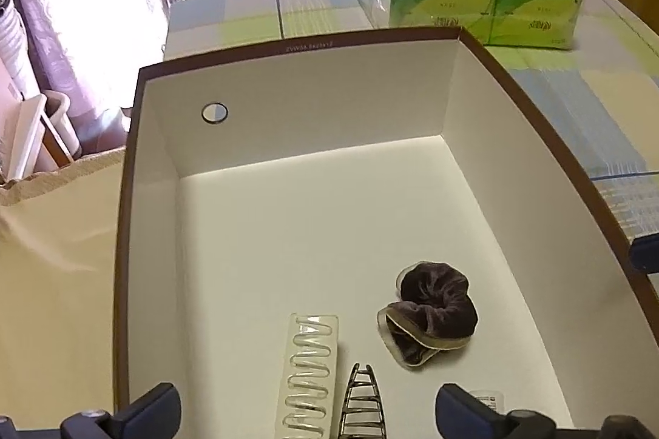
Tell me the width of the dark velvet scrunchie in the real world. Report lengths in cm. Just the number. 6.3
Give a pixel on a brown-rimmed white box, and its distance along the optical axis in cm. (124, 258), 20.2 cm
